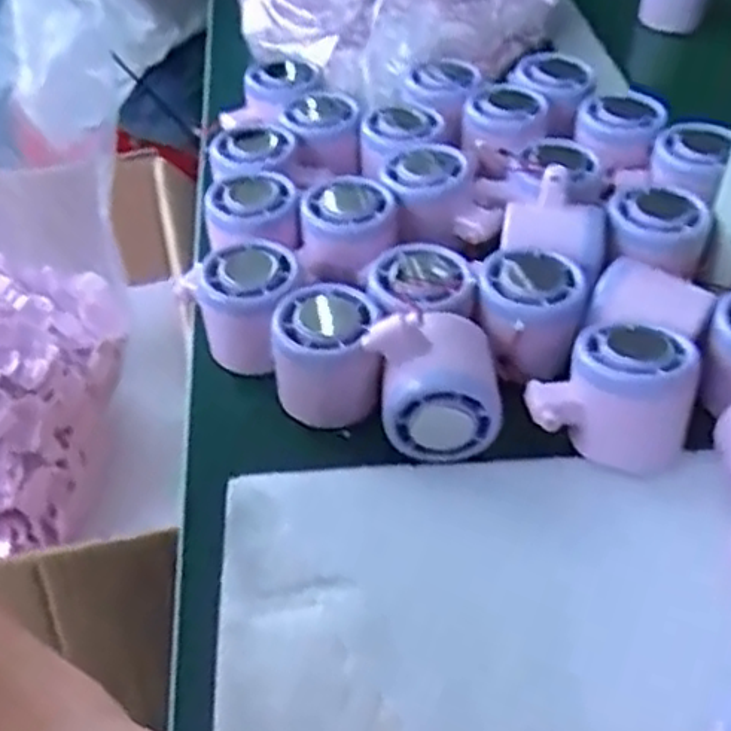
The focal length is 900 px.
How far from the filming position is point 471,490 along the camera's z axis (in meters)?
0.430

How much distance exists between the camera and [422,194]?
1.782 ft

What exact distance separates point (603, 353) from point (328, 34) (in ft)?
1.377

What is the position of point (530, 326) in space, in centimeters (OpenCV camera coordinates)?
(8.2, -1.9, 45.0)

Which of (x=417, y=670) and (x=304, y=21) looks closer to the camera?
(x=417, y=670)

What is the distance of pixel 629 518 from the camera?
401 mm

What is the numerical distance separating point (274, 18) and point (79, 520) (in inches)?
17.88

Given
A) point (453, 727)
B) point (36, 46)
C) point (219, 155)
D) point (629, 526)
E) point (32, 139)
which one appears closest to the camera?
point (453, 727)

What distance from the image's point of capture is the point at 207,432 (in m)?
0.480

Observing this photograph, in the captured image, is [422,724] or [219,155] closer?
[422,724]

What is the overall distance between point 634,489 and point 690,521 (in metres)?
0.034

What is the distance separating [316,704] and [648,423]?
0.197 m

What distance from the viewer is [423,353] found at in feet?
1.465

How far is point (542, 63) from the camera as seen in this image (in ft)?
2.085

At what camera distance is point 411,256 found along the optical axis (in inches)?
19.34

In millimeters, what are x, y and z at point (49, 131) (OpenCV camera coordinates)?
(-454, -336, 1271)

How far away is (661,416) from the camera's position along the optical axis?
0.421 m

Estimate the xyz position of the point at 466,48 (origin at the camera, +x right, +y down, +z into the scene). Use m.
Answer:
(0.076, -0.239, 0.676)

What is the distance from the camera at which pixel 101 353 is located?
660 millimetres

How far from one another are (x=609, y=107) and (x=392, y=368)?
28.6cm

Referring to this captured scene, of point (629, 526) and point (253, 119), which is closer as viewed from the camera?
point (629, 526)

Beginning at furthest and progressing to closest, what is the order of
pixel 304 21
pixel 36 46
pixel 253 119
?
pixel 36 46 → pixel 304 21 → pixel 253 119
